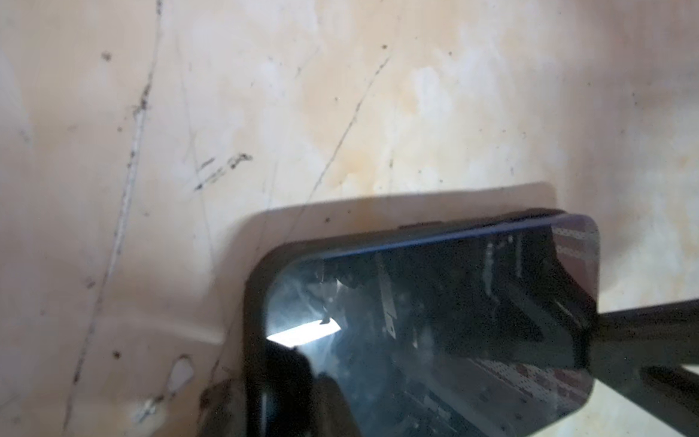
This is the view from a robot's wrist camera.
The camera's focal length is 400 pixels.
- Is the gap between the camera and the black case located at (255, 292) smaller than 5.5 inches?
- yep
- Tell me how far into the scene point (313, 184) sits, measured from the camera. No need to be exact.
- Its depth is about 4 inches.
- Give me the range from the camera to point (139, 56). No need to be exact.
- Maybe 3 inches.
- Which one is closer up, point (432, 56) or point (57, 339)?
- The closer one is point (57, 339).
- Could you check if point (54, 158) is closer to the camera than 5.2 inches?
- yep
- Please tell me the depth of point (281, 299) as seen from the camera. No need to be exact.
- It's 4 inches away.
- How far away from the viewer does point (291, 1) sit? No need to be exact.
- Close to 4 inches.
